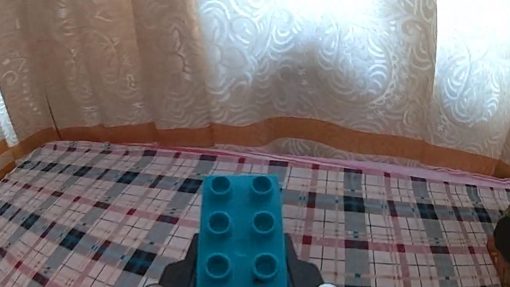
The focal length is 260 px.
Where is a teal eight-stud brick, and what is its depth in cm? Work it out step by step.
Position in the image: (241, 255)
Edge pixels: (197, 255), (285, 255)
Span in the image = 285 − 197 = 88 px
Real span ≈ 3.1 cm
Depth = focal length × real span ÷ span in the image = 260 × 3.1 ÷ 88 = 9.2 cm
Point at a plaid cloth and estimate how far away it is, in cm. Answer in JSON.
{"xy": [75, 225], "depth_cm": 22.8}
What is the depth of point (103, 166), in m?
0.32
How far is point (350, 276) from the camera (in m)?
0.17
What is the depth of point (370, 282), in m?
0.17
